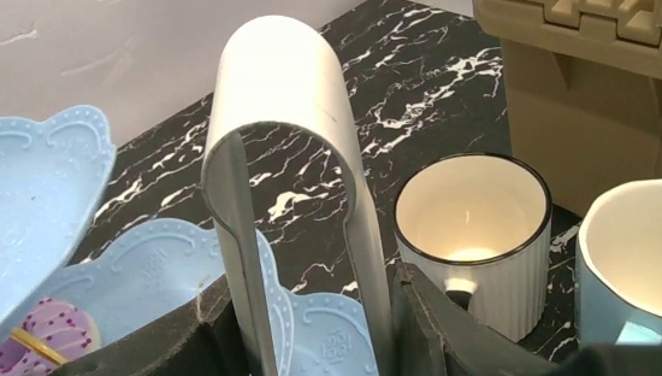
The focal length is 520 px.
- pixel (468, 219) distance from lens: 285 millimetres
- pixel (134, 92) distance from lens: 676 millimetres
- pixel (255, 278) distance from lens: 98 millimetres
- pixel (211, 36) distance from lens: 707 millimetres
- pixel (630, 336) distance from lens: 204 millimetres
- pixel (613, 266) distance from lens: 228 millimetres
